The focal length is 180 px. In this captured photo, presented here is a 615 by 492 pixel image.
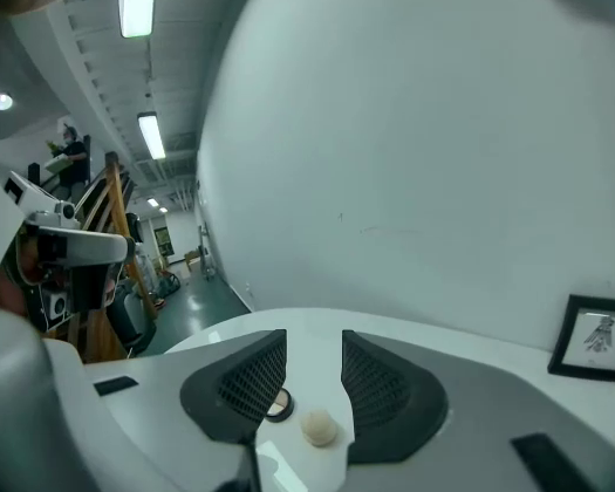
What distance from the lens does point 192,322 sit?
181.2 centimetres

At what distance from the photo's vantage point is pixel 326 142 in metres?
0.391

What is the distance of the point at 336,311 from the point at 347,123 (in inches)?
16.63

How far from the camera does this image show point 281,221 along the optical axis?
2.212 ft

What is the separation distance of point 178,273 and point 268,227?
3.864 m

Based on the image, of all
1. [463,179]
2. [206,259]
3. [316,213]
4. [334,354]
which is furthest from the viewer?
[206,259]

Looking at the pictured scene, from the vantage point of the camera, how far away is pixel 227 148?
103.0 centimetres

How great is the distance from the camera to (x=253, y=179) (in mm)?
802

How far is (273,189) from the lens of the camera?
0.665m

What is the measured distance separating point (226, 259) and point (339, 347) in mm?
2023

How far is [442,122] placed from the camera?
194mm

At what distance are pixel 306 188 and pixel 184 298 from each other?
119.16 inches

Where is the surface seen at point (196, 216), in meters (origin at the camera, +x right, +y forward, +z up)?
(-2.394, 3.448, 0.644)

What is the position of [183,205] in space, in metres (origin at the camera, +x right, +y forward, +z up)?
(-2.740, 3.422, 0.893)

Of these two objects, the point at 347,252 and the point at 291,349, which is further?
the point at 347,252

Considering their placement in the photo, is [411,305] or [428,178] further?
[411,305]

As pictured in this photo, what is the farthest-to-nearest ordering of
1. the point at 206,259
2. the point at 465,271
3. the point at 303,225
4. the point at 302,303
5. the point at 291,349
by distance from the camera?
the point at 206,259, the point at 302,303, the point at 303,225, the point at 291,349, the point at 465,271

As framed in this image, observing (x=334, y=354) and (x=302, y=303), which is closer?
(x=334, y=354)

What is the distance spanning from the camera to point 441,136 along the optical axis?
0.204 meters

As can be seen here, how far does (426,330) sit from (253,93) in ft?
3.205

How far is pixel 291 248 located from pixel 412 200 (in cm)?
47.5

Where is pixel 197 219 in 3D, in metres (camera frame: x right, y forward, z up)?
(-2.350, 3.433, 0.564)

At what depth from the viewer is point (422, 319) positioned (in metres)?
0.304
